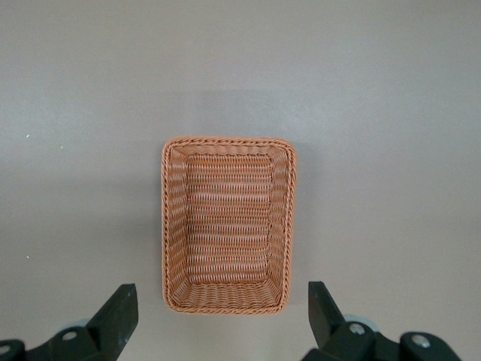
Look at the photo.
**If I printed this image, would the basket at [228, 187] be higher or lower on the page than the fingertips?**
Higher.

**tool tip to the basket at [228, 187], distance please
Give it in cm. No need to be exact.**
42 centimeters.

